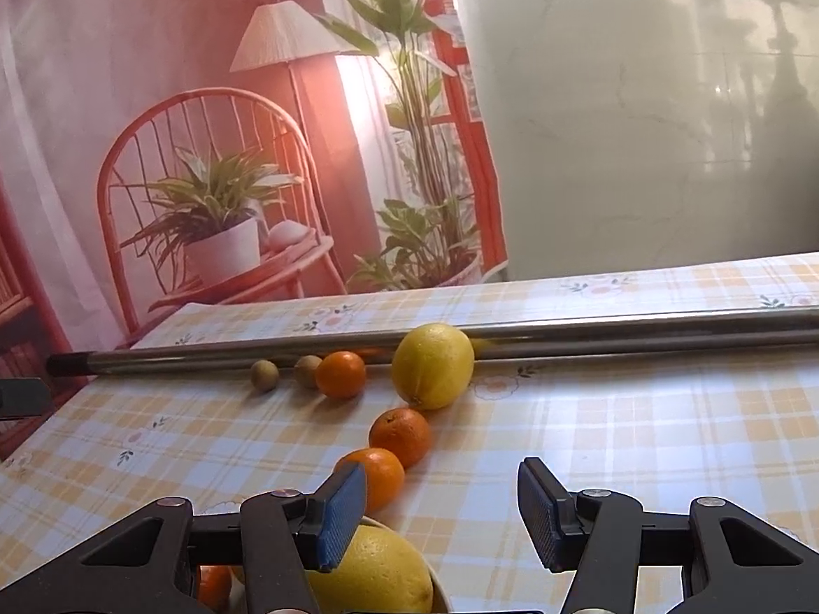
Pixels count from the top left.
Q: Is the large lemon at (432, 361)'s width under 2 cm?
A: no
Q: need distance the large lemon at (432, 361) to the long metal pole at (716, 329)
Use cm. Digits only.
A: 19.8
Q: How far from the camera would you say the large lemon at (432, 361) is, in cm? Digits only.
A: 33.5
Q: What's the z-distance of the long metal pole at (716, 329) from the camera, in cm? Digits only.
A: 32.9
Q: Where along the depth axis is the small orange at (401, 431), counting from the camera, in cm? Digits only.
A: 30.5
